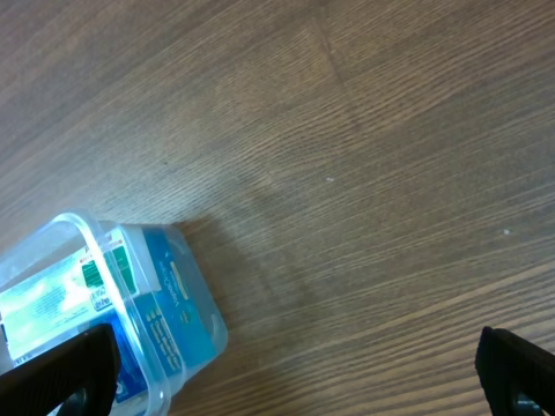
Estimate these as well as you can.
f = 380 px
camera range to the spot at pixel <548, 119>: 21.9 centimetres
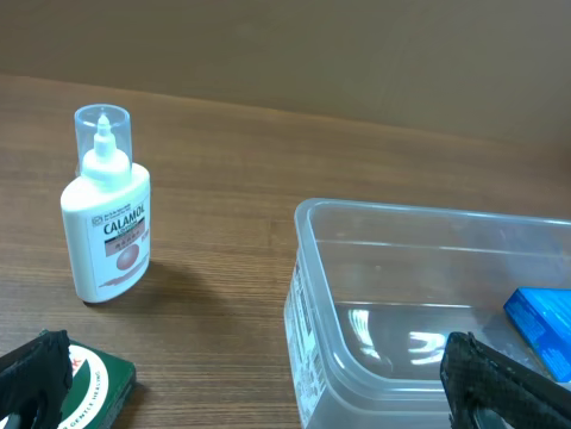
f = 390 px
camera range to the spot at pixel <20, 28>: 48.8 centimetres
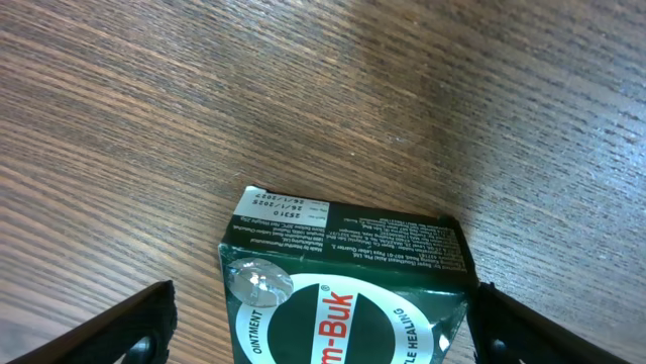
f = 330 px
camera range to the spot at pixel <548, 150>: 8.0 centimetres
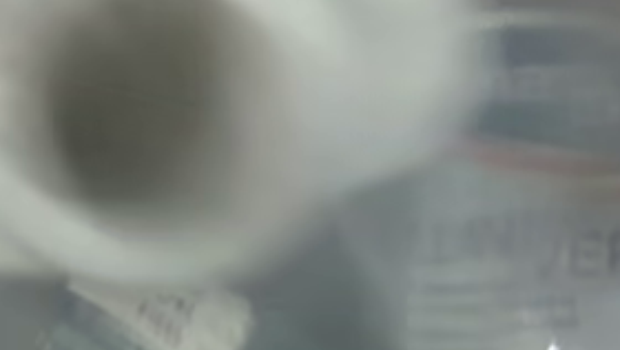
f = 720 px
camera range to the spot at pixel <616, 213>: 12.7 centimetres
